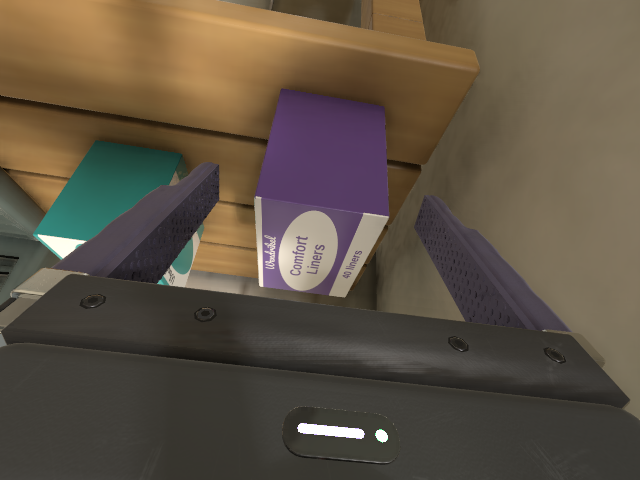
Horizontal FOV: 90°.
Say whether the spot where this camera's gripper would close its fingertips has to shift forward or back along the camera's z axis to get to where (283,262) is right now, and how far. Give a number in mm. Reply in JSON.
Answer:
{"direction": "forward", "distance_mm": 26}

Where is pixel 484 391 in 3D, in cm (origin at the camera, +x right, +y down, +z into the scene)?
(3.5, 3.2, 6.8)

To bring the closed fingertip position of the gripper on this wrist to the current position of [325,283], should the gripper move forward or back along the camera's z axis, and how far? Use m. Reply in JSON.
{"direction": "forward", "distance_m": 0.050}

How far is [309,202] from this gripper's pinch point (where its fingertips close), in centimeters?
3.2

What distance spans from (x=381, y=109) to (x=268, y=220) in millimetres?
116

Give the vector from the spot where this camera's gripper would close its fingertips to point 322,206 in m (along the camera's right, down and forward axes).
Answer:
(0.001, 0.009, -0.031)

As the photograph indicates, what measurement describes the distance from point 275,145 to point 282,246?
6.4 centimetres

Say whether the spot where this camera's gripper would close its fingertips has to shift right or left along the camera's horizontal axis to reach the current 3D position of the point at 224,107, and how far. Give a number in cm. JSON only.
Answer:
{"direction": "left", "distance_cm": 7.3}

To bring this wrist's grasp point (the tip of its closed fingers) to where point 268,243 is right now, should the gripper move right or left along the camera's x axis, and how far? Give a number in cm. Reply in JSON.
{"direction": "left", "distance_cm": 3.5}

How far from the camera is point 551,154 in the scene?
0.190m

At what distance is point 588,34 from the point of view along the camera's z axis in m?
0.176

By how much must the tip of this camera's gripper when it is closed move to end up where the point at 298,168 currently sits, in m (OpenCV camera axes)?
(-0.013, -0.014, -0.019)

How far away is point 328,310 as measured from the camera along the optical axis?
0.258 feet

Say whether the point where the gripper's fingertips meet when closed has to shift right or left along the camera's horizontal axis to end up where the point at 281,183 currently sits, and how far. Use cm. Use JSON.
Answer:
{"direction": "left", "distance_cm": 2.2}

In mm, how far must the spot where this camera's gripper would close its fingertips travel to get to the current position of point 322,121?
51

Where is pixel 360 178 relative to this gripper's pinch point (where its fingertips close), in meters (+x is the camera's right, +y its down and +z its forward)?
(0.023, -0.009, -0.016)

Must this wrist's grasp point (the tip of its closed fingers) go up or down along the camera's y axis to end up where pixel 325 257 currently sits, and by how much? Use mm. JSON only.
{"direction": "down", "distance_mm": 39}

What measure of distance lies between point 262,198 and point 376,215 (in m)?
0.063

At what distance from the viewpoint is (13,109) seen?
0.261 meters

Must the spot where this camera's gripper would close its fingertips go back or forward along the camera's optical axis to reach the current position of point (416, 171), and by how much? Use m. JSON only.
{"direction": "forward", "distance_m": 0.077}
